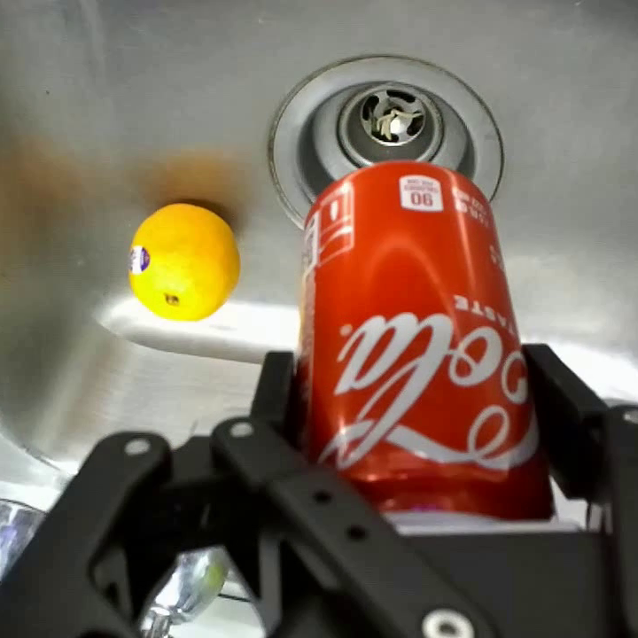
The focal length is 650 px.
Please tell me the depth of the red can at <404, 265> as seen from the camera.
14.6 cm
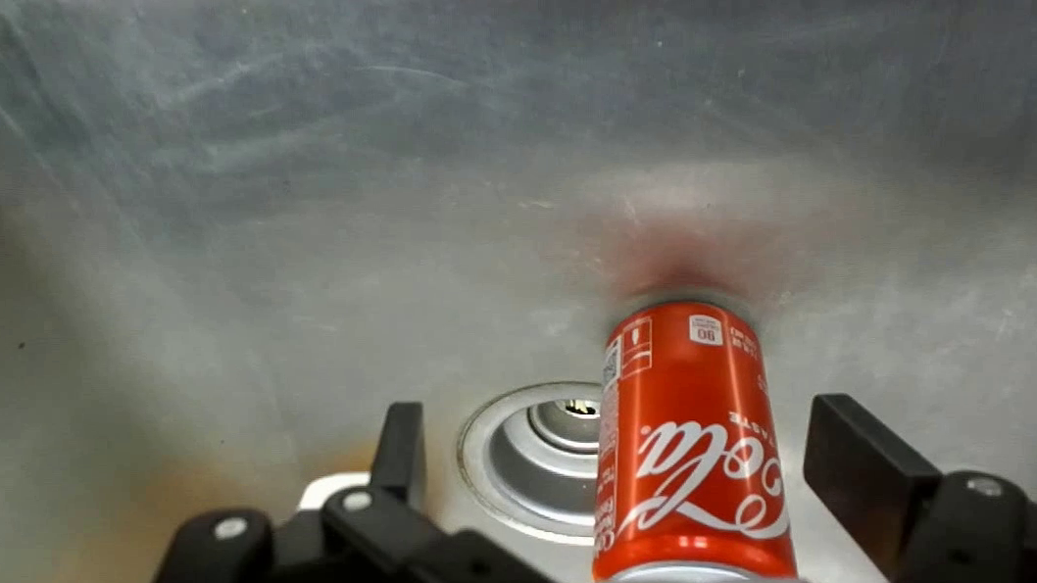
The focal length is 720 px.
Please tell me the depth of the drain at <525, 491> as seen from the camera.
37.0 cm
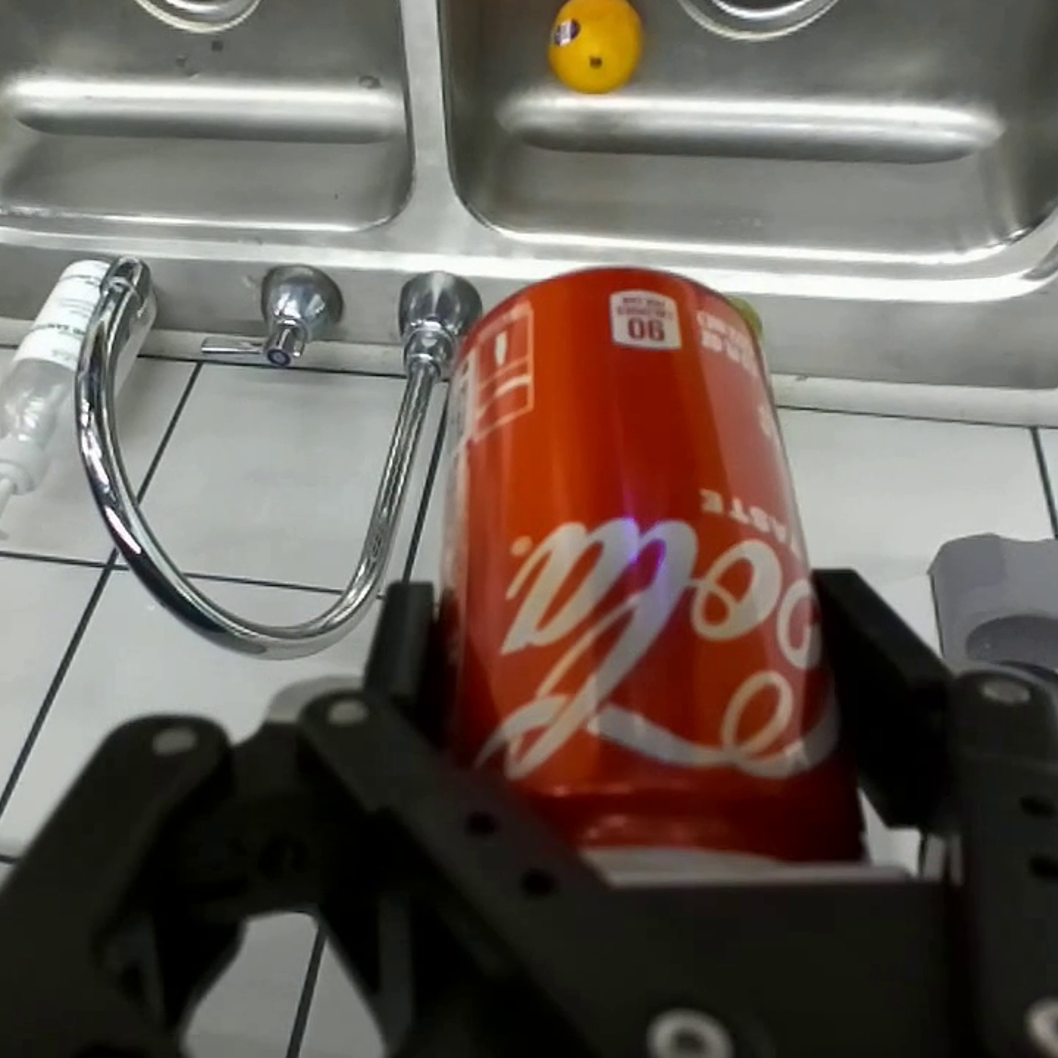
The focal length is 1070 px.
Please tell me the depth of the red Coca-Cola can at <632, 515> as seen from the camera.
14.1 cm
